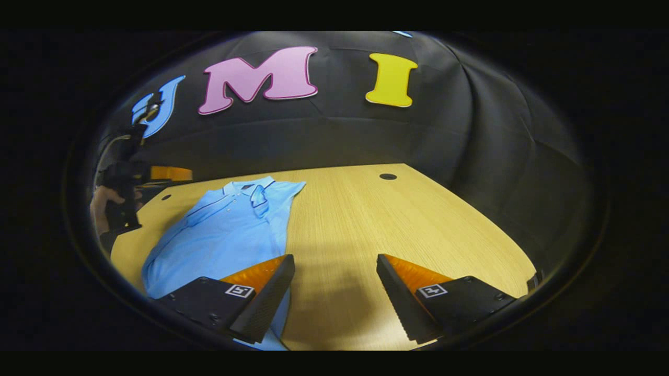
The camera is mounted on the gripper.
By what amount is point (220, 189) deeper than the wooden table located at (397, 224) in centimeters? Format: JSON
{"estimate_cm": 16.0}
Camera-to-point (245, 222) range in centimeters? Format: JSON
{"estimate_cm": 30.3}
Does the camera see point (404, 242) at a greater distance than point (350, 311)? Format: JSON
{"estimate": true}
